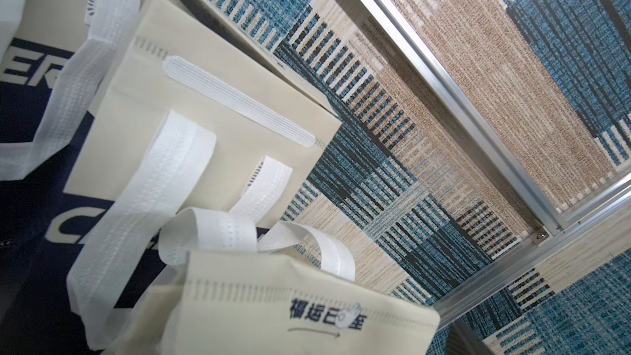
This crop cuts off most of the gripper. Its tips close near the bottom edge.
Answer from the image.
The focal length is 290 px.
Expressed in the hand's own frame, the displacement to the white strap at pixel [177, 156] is 7.8 cm left, 3.6 cm up and 6.2 cm forward.
